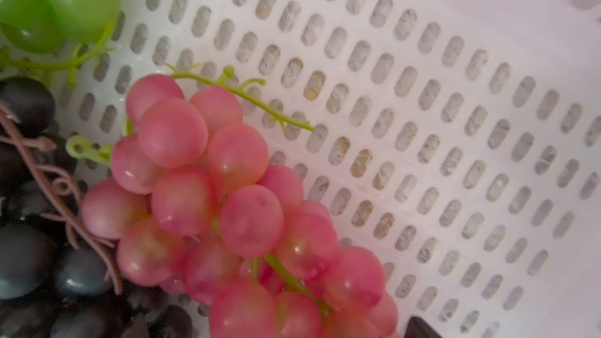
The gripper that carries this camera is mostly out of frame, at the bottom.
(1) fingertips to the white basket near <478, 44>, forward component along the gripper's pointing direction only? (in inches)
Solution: 1.9 in
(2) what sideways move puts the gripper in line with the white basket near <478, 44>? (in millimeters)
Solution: right 72 mm
